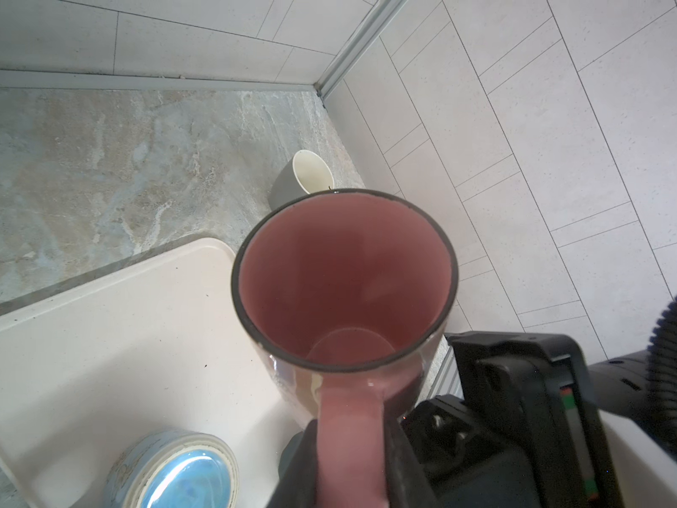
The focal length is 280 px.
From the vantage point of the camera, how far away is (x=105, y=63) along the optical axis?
418 mm

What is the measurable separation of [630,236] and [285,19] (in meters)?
0.74

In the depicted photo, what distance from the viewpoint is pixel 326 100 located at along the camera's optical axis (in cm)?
79.0

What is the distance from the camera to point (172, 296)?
1.187ft

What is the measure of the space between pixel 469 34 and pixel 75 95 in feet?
2.13

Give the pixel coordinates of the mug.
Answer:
(343, 282)

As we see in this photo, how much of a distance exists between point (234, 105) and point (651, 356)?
605 mm

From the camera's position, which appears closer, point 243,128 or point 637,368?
point 637,368

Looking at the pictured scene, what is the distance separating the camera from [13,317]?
269mm

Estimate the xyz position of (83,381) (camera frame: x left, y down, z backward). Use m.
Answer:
(0.253, 0.119, -0.285)

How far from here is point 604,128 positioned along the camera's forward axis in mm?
499

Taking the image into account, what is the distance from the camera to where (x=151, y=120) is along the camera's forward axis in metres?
0.43

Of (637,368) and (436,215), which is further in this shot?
(436,215)

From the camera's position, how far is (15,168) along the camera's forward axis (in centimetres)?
31.5

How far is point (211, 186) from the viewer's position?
0.45m

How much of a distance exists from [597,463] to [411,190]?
70.9 centimetres

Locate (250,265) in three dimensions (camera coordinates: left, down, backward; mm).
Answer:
(36, 5, -120)

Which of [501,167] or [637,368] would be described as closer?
[637,368]

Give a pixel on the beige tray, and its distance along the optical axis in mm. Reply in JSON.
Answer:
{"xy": [89, 352], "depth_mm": 296}
